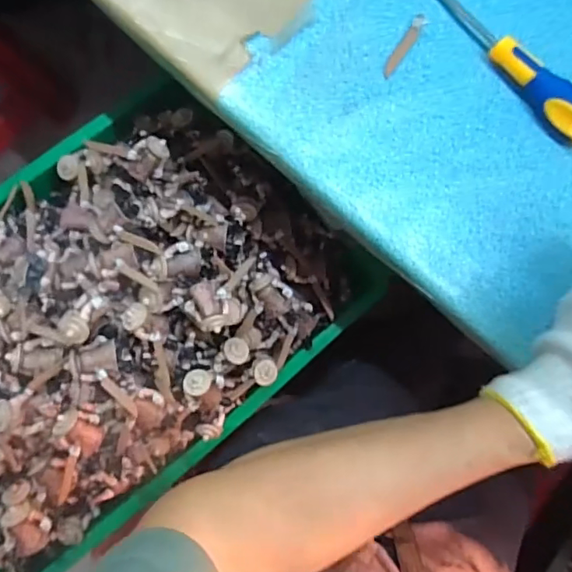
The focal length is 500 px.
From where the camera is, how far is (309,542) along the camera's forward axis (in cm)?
31.2

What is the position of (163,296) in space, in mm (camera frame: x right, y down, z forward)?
(-120, 9, 490)

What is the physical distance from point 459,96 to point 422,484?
0.290 metres

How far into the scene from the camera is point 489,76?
15.99 inches

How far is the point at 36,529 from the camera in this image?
501mm

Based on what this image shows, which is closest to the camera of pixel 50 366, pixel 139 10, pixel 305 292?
pixel 139 10

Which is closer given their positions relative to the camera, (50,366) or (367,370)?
(50,366)

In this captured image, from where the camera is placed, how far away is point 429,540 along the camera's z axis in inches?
21.66

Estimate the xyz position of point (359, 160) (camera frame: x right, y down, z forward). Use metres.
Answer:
(0.058, -0.100, 0.395)

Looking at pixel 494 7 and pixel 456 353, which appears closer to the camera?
pixel 494 7

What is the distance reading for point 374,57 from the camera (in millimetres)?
397

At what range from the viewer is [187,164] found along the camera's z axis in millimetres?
529

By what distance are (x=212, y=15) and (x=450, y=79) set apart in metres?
0.198

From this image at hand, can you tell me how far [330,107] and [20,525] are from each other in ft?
1.587

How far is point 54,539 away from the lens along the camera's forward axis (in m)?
0.514

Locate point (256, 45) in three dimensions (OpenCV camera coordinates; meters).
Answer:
(-0.023, -0.191, 0.384)

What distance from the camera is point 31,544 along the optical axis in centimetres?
49.7

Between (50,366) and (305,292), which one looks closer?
(50,366)

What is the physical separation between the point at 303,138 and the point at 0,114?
0.772 metres

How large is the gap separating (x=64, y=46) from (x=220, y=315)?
0.816 meters

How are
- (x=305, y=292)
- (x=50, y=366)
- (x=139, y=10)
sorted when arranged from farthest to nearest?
(x=305, y=292), (x=50, y=366), (x=139, y=10)

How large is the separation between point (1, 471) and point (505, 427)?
0.443 m

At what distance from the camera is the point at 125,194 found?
47.9cm
